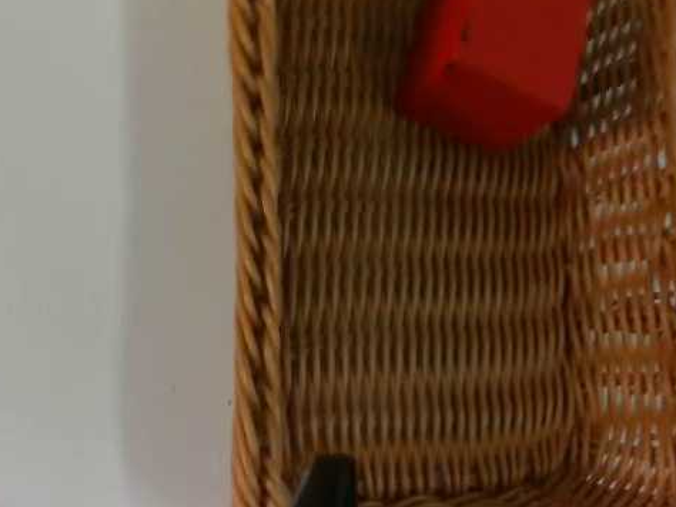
Would the point at (571, 413) be more than 7 inches from the camera in this shot? Yes or no? Yes.
Can you tell how far the point at (478, 248) is from the camera? Answer in inches. Roughly 14.0 inches.
Tell me the distance from the viewpoint to the point at (340, 134). Answer in inches. Roughly 13.5 inches.
Tell me how far it is between the point at (571, 413) and the point at (469, 323). Answer in inches. Roughly 2.3 inches.
